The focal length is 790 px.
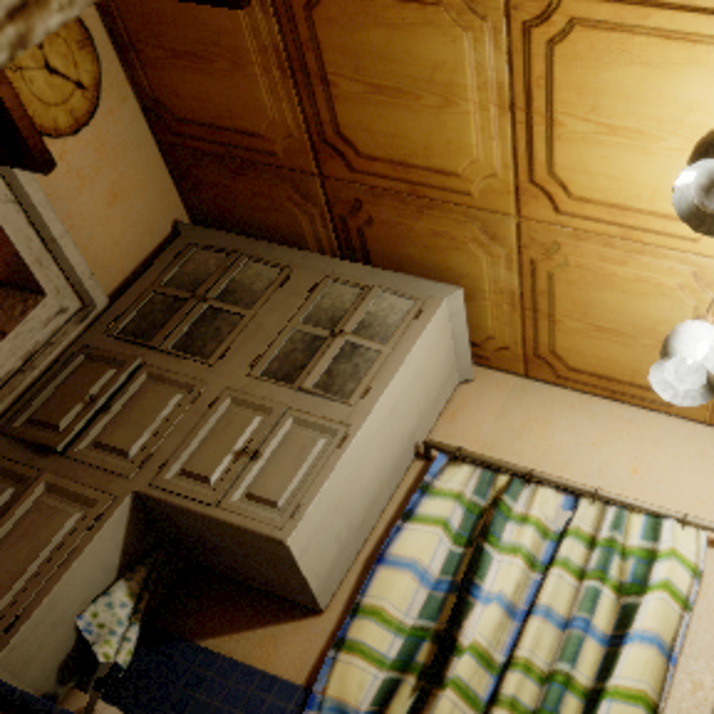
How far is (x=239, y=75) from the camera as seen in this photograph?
10.8 feet

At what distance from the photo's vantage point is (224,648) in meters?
2.92

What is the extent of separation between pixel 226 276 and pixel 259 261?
0.15 meters

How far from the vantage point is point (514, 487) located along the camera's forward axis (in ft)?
10.0

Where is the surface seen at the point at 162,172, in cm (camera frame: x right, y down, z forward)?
(-78, -74, 385)

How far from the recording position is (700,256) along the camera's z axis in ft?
8.84

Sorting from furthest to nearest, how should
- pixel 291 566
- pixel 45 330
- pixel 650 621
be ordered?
pixel 45 330, pixel 291 566, pixel 650 621

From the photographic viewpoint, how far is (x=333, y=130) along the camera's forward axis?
322 centimetres

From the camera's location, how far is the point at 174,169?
385cm

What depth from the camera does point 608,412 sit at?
334 cm

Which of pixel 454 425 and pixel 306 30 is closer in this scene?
pixel 306 30

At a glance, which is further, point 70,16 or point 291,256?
point 291,256

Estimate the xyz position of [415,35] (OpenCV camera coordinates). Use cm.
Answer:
(22, -98, 277)

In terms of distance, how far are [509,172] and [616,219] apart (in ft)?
1.34

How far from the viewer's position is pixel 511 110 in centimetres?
274

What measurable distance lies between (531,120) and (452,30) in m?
0.35

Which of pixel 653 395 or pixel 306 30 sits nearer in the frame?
pixel 306 30

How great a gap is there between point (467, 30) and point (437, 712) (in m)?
2.15

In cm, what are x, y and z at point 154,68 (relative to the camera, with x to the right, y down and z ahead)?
(-71, -104, 349)

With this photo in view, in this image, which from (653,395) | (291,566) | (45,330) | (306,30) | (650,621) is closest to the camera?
(650,621)

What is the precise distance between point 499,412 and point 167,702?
175 cm

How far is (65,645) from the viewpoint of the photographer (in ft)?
8.97

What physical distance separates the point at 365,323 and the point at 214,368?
0.60 m
